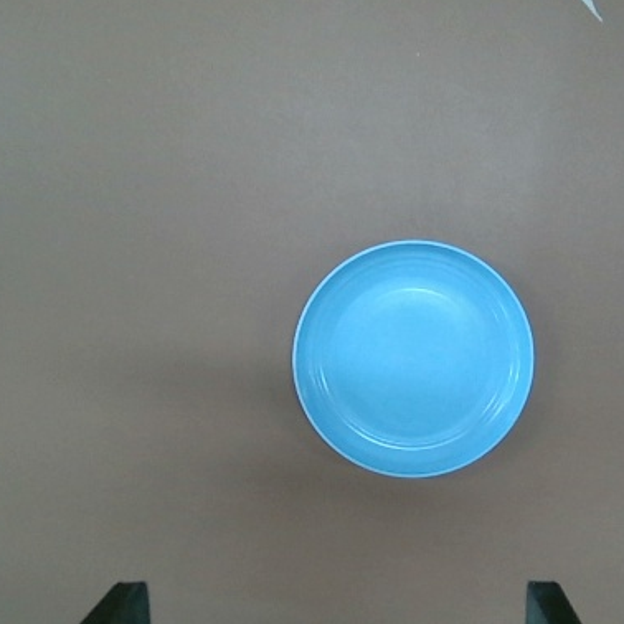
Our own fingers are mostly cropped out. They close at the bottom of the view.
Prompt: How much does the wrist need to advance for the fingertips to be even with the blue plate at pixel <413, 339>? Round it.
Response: 15 inches

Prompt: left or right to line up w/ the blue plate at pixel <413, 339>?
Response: right

